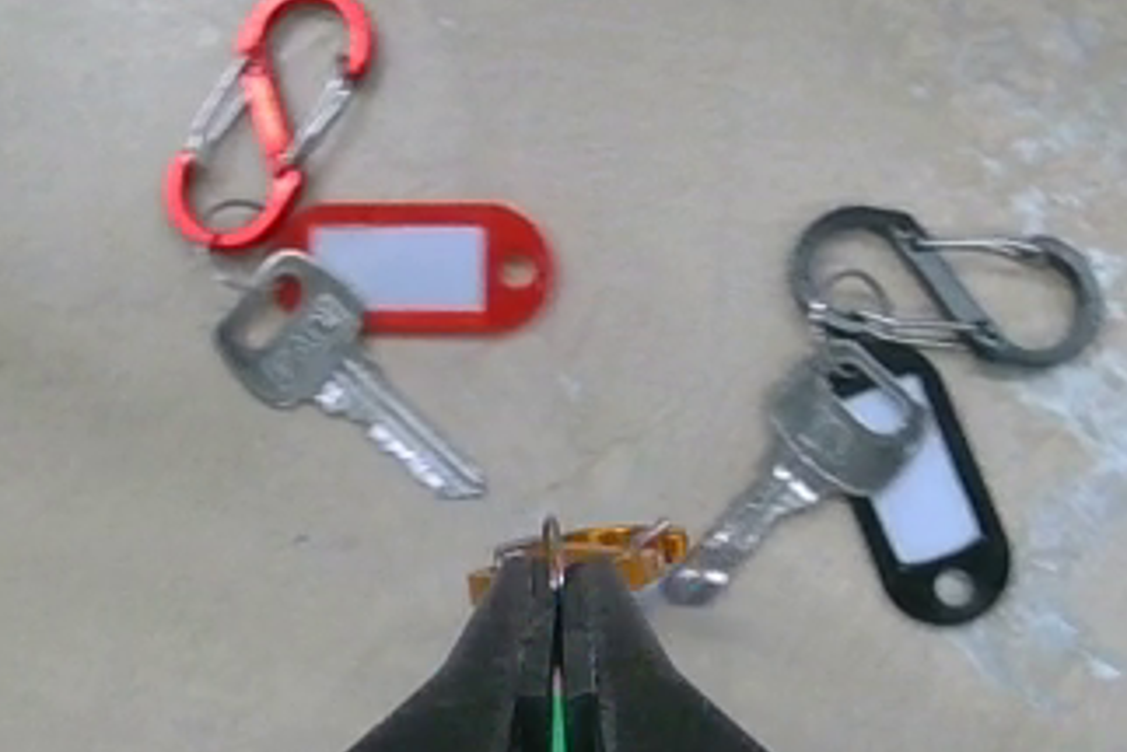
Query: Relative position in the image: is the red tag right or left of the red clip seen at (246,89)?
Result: Right
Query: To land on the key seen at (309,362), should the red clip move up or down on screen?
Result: Down
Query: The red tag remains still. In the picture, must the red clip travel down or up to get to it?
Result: Down
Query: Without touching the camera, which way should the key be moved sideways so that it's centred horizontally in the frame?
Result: Right
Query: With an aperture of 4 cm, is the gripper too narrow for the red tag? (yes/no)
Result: No
